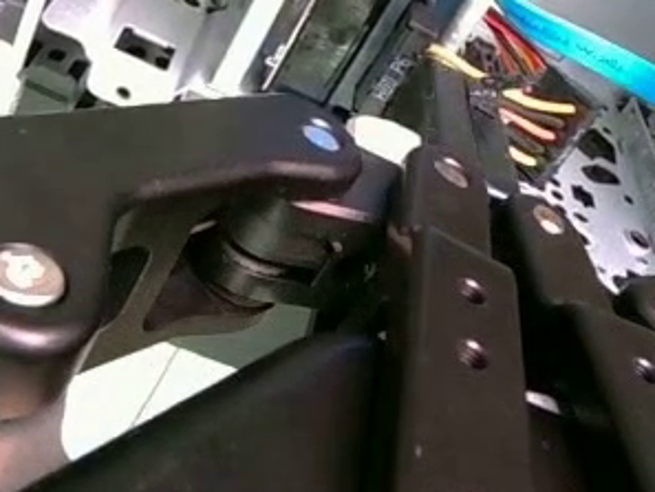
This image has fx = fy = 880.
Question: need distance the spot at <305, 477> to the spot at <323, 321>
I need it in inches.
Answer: 1.7 in

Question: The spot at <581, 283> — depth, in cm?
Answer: 11.4 cm

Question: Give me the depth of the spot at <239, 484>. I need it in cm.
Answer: 6.9 cm

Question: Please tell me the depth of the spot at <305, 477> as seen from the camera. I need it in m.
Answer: 0.073 m

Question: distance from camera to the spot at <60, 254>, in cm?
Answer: 7.7 cm

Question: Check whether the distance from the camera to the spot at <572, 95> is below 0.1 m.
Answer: no

